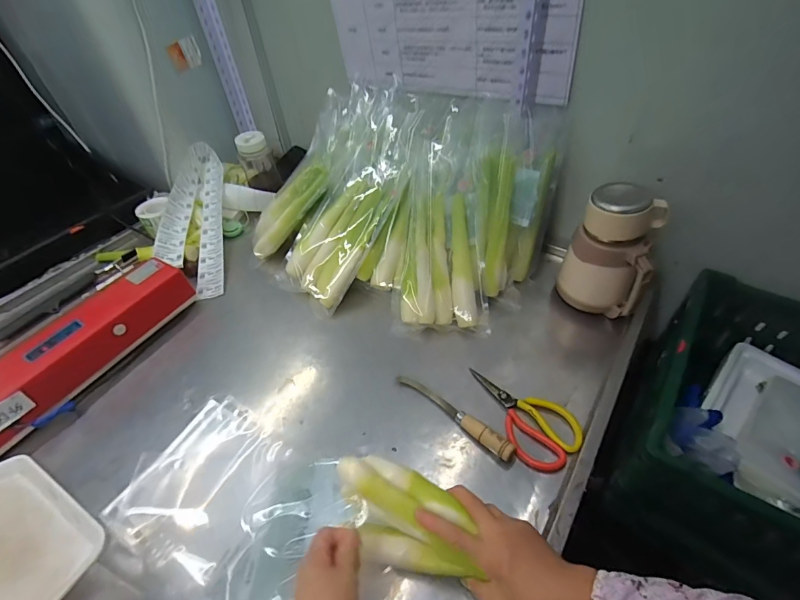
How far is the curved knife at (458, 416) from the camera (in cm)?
60.8
